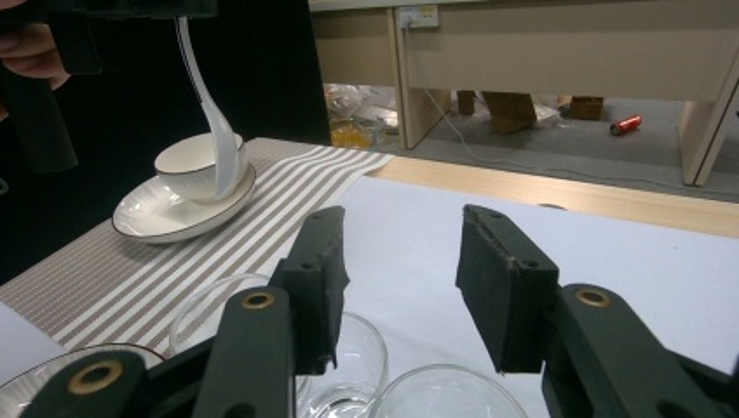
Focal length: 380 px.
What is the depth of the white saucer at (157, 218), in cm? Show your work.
Actual size ≈ 17.5 cm
Edges: (111, 216), (249, 198)
Apparent size = √((249 − 111)² + (216 − 198)²) = 139 px
Distance from the camera = focal length × actual size / apparent size = 380 × 17.5 / 139 = 47.8 cm
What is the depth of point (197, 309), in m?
0.363
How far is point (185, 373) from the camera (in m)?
0.063
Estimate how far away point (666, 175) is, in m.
1.532
